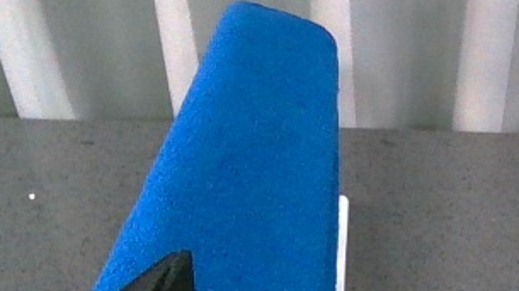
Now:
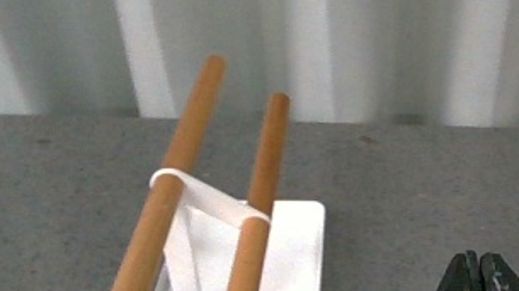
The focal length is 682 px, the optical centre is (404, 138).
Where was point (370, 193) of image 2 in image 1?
[389, 188]
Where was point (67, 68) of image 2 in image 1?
[109, 77]
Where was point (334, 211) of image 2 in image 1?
[356, 204]
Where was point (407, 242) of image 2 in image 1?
[424, 231]
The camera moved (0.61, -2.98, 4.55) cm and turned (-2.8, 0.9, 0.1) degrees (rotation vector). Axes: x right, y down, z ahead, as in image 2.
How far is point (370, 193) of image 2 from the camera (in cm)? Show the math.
In image 1: (389, 188)
Lens distortion: small
Corrected for the turn = (389, 188) rotated by (2.8, -0.9, -0.1) degrees = (378, 155)
Shift in y = 155 − 193 = -38 px
Pixels from centre = 155 − 138 = 17 px
Depth = (focal length × move down − pixels from centre × move ahead) / shift = (682 × (-2.98) − 17 × 4.55) / (-38) = (-2032.36 − 77.35) / (-38) = -2109.71 / (-38) = 55.5 cm
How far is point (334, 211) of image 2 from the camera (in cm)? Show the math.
In image 1: (356, 204)
Lens distortion: small
Corrected for the turn = (356, 204) rotated by (2.8, -0.9, -0.1) degrees = (345, 171)
Shift in y = 171 − 211 = -40 px
Pixels from centre = 171 − 138 = 33 px
Depth = (focal length × move down − pixels from centre × move ahead) / shift = (682 × (-2.98) − 33 × 4.55) / (-40) = (-2032.36 − 150.15) / (-40) = -2182.51 / (-40) = 54.6 cm
